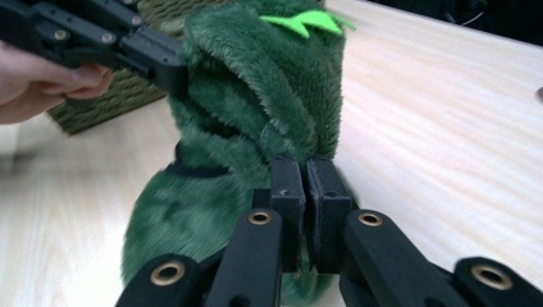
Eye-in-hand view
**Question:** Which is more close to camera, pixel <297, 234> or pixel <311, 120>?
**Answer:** pixel <297, 234>

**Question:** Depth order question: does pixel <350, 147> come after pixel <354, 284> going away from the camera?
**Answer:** yep

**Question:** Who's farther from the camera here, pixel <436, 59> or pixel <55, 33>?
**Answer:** pixel <436, 59>

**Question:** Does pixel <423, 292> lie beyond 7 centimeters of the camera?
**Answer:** nope

